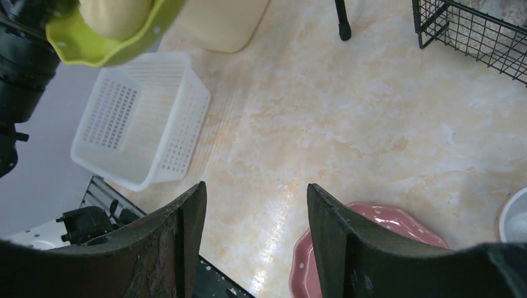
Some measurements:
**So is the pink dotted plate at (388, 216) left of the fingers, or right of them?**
Right.

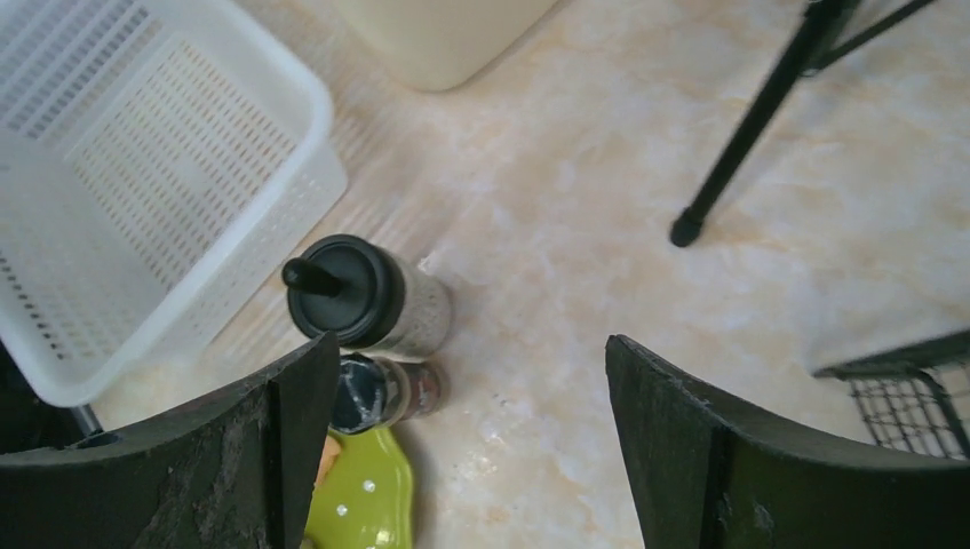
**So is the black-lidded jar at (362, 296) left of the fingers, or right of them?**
Left.

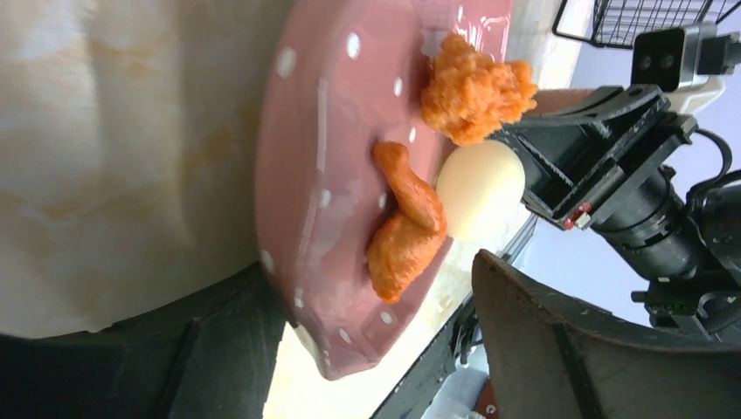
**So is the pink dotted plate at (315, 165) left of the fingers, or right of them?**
Left.

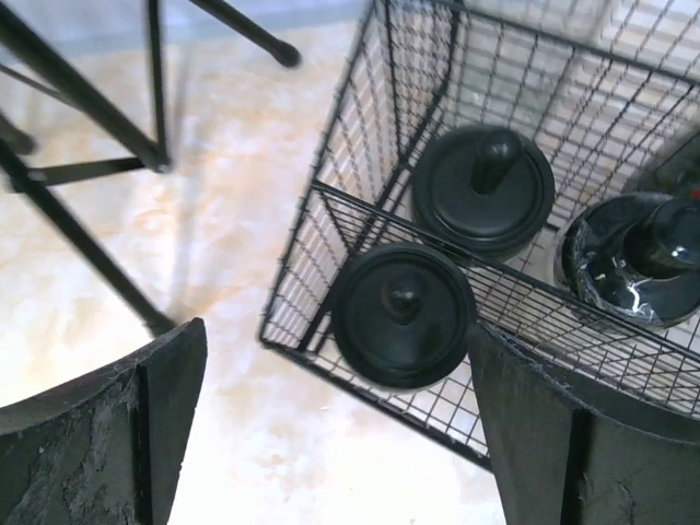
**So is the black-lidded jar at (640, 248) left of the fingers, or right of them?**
Right.

